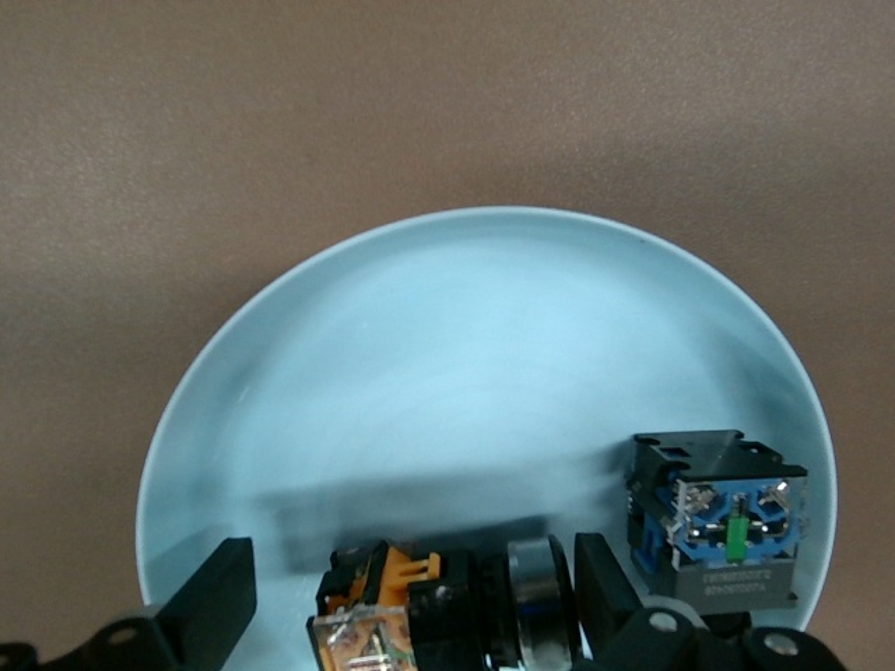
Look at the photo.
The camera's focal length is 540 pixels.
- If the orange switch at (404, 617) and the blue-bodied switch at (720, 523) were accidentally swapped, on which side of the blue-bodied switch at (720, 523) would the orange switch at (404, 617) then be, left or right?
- Right
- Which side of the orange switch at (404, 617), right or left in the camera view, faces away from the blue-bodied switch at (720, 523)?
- Left
